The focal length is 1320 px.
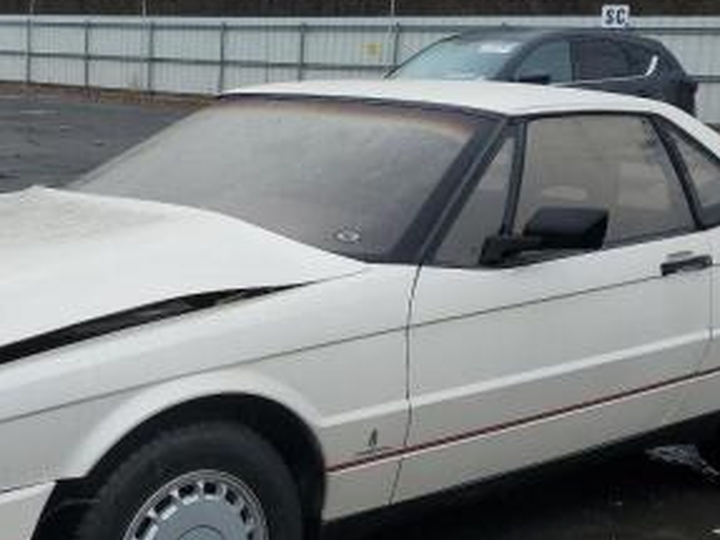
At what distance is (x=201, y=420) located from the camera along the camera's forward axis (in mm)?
3263

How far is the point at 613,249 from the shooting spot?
4.40 metres

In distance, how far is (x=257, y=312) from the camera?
336 centimetres

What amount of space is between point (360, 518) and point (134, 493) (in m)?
0.83

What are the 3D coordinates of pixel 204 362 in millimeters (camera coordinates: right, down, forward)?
(-381, 227, 3194)

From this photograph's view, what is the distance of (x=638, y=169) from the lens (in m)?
4.70

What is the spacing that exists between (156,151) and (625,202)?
1.63 meters

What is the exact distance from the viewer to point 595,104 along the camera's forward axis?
4683 mm

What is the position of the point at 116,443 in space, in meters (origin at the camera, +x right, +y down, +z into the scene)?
(-0.57, 0.41, 3.05)

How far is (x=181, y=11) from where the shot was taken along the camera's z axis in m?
43.7

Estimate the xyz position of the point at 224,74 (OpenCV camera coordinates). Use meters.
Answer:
(-3.00, -4.29, 29.15)

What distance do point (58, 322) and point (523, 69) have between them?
9.65m

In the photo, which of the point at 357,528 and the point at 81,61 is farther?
the point at 81,61

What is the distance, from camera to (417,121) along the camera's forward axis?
4255 millimetres

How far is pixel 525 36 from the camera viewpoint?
41.5ft

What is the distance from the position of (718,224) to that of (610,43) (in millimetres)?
9032

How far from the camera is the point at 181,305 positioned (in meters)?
3.28

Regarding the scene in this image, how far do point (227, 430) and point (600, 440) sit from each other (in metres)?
1.60

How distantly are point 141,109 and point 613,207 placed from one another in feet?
81.2
